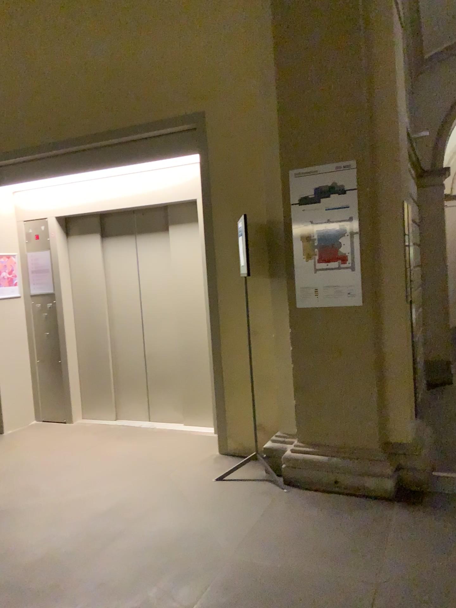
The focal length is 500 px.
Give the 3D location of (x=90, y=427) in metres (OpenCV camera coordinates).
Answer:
(-1.34, 1.28, 4.95)

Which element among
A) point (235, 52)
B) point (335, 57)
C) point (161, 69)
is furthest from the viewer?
point (161, 69)

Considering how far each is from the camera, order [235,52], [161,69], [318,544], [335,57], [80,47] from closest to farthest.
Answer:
[318,544] → [335,57] → [235,52] → [161,69] → [80,47]

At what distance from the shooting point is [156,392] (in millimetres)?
4945

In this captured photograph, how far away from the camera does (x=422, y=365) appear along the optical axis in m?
3.51

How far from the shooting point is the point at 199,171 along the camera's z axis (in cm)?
404

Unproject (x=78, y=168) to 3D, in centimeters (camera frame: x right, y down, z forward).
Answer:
(-133, -115, 450)

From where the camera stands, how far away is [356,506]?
9.83 feet

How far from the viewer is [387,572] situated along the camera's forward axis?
2.35 metres

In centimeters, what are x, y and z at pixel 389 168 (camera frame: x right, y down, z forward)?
(105, -83, 326)

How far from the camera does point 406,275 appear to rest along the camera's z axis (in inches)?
136

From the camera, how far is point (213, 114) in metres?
3.87

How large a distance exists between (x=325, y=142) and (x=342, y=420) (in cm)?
180

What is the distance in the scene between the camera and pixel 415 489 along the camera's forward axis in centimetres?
307

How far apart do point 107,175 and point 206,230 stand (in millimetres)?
1285

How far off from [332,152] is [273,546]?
2323mm

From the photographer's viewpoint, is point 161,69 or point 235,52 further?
point 161,69

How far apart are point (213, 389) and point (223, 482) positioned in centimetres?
77

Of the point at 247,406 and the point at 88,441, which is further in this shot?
the point at 88,441

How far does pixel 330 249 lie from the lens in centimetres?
324

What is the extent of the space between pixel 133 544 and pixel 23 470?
157cm

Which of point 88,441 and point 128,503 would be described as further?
point 88,441

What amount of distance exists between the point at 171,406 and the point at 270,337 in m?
1.59
